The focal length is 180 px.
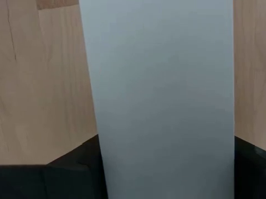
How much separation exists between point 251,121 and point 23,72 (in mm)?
146

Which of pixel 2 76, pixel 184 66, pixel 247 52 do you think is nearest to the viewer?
pixel 184 66

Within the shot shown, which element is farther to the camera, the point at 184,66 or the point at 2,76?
the point at 2,76

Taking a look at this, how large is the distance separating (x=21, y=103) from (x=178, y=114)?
10.9 cm

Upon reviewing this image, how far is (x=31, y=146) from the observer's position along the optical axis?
0.130 metres

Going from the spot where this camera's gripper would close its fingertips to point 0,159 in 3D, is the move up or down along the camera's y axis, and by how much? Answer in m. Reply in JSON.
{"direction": "down", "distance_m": 0.024}

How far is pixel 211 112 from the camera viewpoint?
62 millimetres

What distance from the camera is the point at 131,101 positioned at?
64 millimetres

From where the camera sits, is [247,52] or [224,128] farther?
[247,52]

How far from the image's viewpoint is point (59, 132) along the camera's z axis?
0.124 meters

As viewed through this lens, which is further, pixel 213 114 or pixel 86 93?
pixel 86 93

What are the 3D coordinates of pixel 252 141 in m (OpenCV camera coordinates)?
(0.075, 0.026, 0.106)

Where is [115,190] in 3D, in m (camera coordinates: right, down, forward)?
(-0.007, 0.036, 0.071)

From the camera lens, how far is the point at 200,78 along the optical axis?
6.1cm

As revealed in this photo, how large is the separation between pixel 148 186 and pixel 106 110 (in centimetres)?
3.3

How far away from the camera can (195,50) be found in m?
0.059

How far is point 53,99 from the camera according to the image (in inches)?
4.74

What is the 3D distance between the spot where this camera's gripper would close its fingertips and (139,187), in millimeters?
45

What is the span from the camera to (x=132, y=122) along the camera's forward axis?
0.065 meters

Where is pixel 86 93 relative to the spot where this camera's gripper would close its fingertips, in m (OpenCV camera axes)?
(-0.048, -0.023, 0.008)

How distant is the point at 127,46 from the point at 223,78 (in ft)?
0.114

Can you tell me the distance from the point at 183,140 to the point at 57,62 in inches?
3.58

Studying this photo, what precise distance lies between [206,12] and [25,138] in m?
0.134

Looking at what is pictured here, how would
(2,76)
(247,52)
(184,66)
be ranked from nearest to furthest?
(184,66) → (247,52) → (2,76)

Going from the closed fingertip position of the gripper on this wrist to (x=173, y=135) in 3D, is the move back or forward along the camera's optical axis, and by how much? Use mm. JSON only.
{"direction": "back", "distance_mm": 44}

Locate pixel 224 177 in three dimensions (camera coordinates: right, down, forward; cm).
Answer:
(3.5, 3.0, 6.6)

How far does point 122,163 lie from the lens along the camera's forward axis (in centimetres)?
6.8
